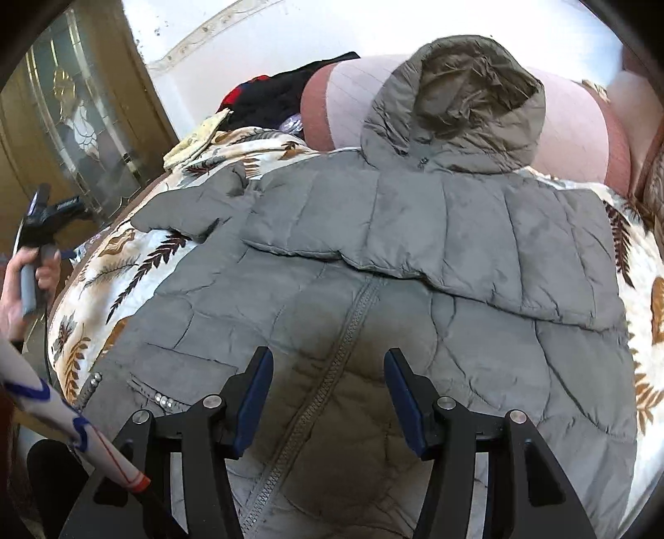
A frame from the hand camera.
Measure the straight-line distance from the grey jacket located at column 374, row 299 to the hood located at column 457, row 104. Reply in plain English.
I'd say 37.5 centimeters.
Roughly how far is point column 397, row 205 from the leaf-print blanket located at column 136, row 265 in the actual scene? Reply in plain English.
Straight line: 44.9 centimeters.
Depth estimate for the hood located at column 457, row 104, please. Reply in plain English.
The depth is 30.3 centimeters.
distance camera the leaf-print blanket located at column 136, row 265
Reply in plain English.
About 37.6 centimeters from the camera.
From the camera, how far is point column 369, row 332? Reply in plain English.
Approximately 18.3 centimeters.
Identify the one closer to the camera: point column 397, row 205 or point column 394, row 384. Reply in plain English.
Going with point column 394, row 384.
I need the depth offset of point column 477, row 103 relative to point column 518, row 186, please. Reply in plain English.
6.1 centimeters more distance.
